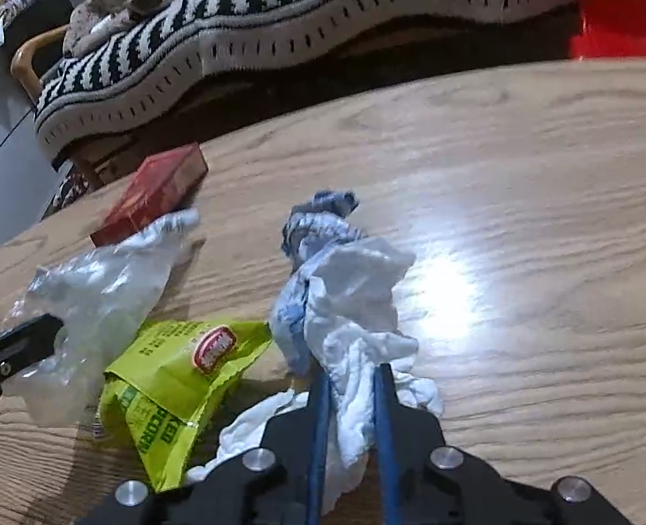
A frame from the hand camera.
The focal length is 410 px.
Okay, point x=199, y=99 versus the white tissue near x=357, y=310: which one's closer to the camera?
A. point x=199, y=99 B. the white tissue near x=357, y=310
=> B
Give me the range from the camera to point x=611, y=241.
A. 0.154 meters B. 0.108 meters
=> A
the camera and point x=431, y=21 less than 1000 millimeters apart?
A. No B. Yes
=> B
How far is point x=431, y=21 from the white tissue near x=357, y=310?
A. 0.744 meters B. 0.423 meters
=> A
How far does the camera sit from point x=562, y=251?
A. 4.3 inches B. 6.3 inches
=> B
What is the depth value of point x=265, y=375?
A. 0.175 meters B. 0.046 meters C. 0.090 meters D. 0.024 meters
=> A
